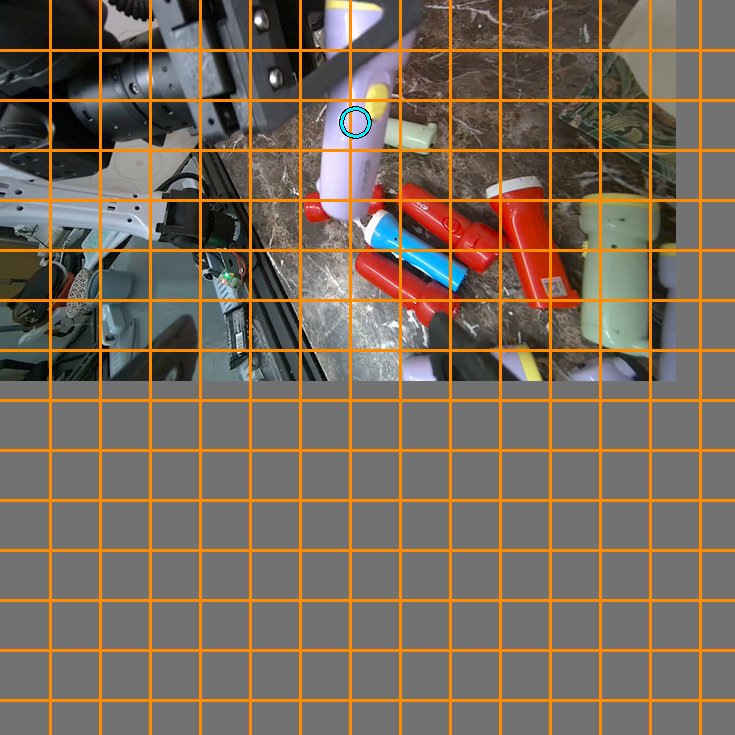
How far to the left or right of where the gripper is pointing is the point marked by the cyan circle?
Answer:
Right by 22 mm.
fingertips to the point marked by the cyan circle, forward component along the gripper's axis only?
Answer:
Roughly 73 mm.
